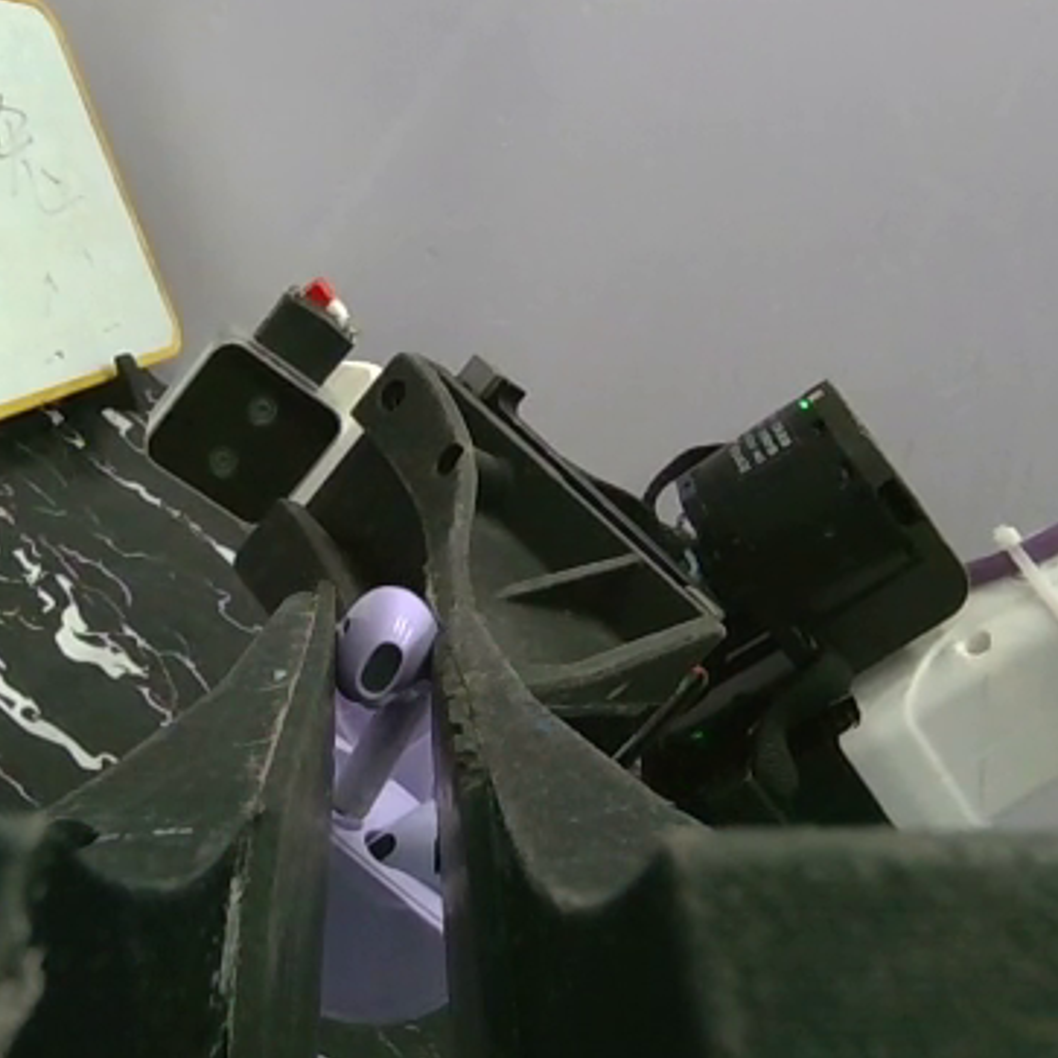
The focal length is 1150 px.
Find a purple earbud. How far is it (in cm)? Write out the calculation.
Position in the image: (389, 633)
Opposite edges: (364, 704), (401, 590)
Size in the image = √((401 - 364)² + (704 - 590)²) = 120 px
Physical size ≈ 1.5 cm
Distance from the camera = focal length × physical size / size in the image = 1150 × 1.5 / 120 = 14.4 cm
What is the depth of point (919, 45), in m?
0.569
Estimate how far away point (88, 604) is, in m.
0.478
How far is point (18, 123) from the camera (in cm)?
58.3
